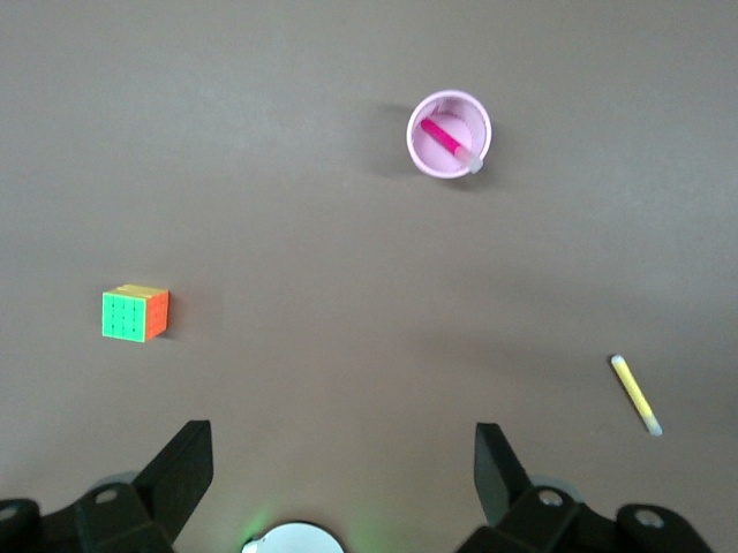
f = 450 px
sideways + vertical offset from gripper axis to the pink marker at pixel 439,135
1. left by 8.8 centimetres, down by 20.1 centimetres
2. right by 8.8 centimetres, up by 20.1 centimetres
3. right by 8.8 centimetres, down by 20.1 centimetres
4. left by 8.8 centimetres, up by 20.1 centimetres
2

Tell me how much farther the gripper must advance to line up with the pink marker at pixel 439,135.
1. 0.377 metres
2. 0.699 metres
1

